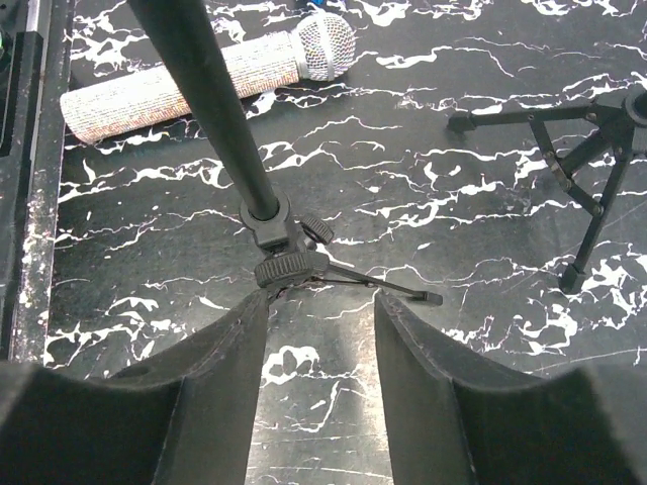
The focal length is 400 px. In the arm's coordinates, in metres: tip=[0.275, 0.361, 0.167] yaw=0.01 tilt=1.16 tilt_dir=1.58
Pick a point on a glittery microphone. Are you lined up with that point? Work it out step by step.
Glittery microphone: pixel (317, 51)
Where the gripper would land if lowered vertically: (322, 332)
Gap right in the picture ≈ -0.004 m
Gap up in the picture ≈ 0.207 m
Picture right, in the arm's axes = (cos(yaw), sin(yaw)) = (cos(0.01), sin(0.01)) = (1.000, 0.010)
Picture up, in the arm's axes = (-sin(yaw), cos(yaw)) = (-0.010, 1.000)
Move = gap right * picture right + gap up * picture up = -0.004 * (1.000, 0.010) + 0.207 * (-0.010, 1.000) = (-0.006, 0.207) m
Goal = tip + move = (0.275, 0.361) + (-0.006, 0.207) = (0.269, 0.568) m
Distance to move = sqrt((-0.006)^2 + 0.207^2) = 0.207 m
Lined up (within 0.02 m)? 0.207 >= 0.02, so no
